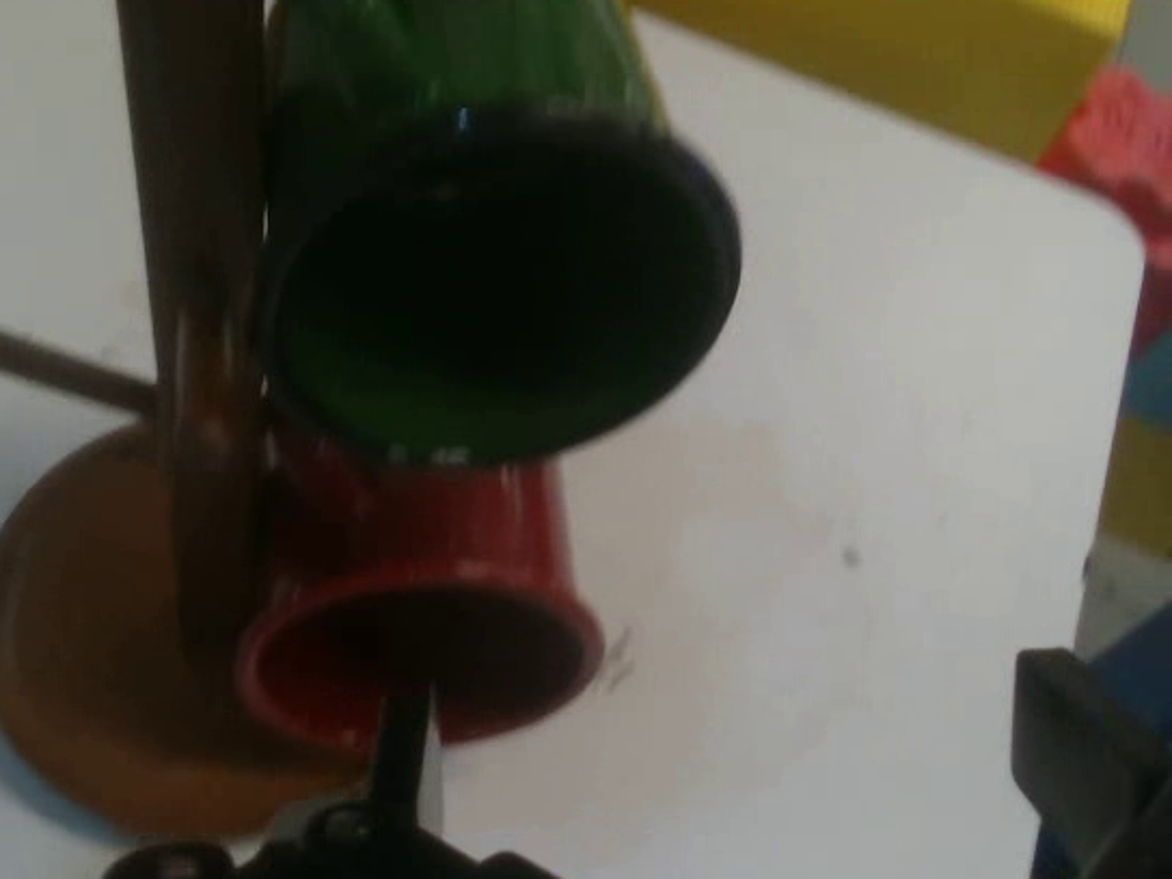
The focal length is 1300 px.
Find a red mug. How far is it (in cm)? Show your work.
Location: (406, 579)
Edge pixels: (260, 583), (598, 626)
Span in the image = √((598 − 260)² + (626 − 583)²) = 341 px
Real span ≈ 9.0 cm
Depth = focal length × real span ÷ span in the image = 1300 × 9.0 ÷ 341 = 34.3 cm
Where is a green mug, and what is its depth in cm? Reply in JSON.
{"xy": [503, 266], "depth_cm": 30.4}
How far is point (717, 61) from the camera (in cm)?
61.5
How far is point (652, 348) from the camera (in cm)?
26.8
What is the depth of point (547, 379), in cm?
28.5
